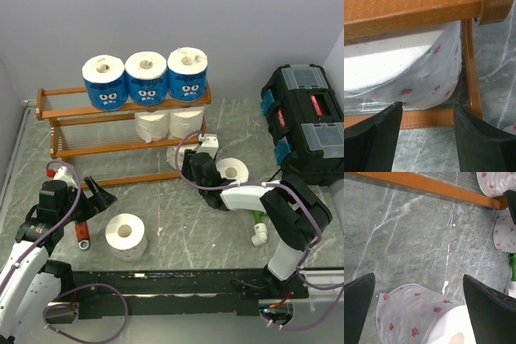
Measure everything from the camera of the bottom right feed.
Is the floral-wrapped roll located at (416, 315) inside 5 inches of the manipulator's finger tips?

yes

